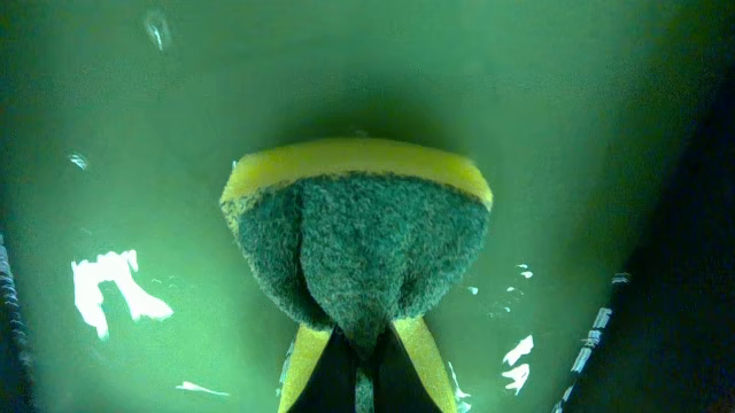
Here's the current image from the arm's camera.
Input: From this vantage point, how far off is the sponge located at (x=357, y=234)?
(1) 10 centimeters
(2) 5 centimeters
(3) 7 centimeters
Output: 3
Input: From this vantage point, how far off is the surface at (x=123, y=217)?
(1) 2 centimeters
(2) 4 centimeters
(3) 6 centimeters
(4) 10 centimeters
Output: 4
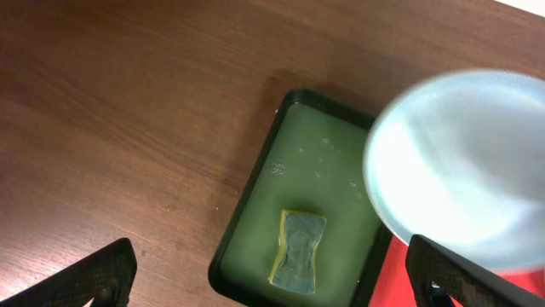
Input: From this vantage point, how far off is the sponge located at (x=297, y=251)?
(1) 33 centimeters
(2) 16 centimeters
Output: 1
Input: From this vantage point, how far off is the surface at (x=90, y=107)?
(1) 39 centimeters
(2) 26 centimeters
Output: 1
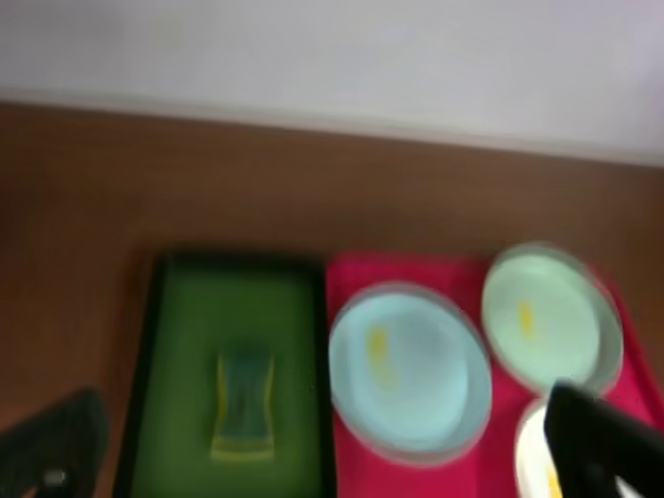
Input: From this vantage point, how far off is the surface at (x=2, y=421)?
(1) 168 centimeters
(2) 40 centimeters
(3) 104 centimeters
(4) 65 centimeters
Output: 2
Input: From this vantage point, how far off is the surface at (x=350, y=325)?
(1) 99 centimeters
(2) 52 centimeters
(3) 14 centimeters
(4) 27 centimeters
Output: 2
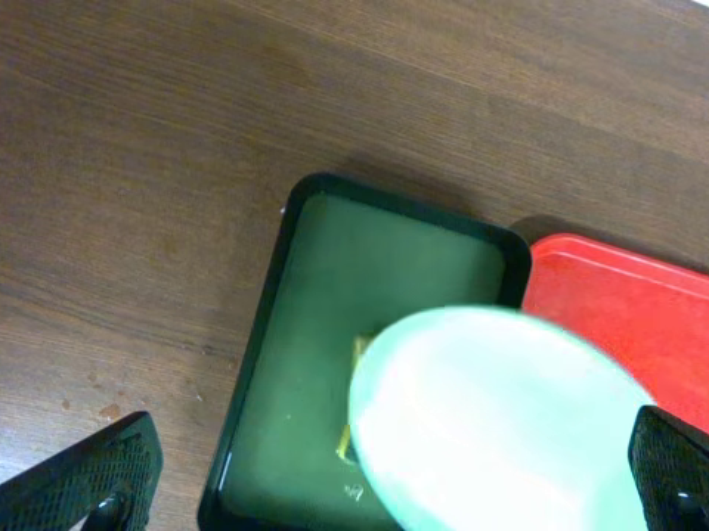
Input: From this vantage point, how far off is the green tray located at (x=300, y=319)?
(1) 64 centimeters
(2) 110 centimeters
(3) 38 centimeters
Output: 3
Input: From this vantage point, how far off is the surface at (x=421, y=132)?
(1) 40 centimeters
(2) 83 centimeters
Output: 1
